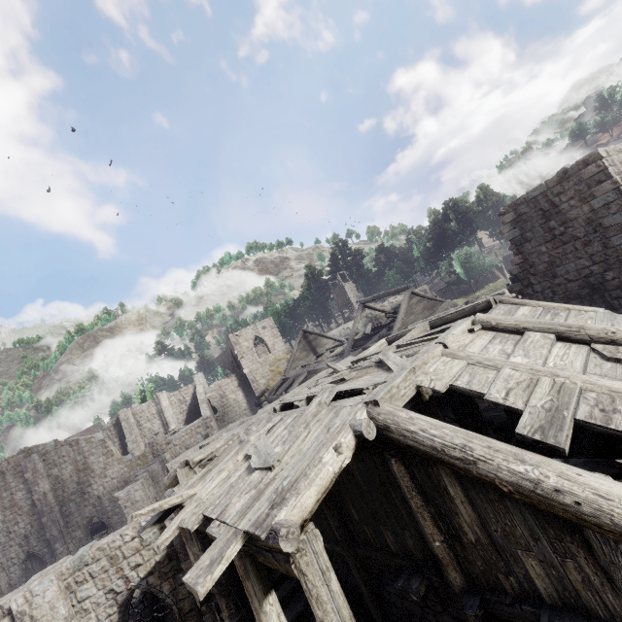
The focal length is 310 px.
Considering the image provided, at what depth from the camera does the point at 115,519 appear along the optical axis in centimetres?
2786

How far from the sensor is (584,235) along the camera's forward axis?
1316 cm

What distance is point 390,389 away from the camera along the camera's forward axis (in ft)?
17.9

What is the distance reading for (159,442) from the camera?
29.7 meters

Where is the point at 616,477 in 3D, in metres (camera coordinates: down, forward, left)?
(2.77, 5.16, -5.07)

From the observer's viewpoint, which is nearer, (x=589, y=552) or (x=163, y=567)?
(x=589, y=552)

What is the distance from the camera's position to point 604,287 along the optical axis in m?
13.2

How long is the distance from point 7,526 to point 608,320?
136ft

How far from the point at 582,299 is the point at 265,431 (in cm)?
1537

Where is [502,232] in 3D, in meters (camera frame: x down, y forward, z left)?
(-3.95, 15.72, -9.70)

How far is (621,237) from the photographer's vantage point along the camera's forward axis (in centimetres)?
1223

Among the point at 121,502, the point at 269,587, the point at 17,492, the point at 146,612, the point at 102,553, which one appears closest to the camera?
the point at 269,587

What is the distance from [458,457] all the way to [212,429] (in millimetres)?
30611

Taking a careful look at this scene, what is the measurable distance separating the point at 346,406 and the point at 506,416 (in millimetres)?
6119

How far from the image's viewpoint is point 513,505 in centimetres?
406

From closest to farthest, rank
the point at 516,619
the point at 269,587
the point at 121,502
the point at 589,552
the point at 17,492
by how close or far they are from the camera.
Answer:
the point at 589,552, the point at 516,619, the point at 269,587, the point at 121,502, the point at 17,492

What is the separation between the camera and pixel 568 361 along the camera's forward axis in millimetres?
5977

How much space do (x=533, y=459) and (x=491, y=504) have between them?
989mm

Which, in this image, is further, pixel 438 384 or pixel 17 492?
pixel 17 492

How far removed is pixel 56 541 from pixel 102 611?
22191 millimetres

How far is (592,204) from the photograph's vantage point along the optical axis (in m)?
12.6

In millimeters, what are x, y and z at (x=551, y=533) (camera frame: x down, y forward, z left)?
(2722, 3812, -2949)

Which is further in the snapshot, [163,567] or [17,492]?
[17,492]
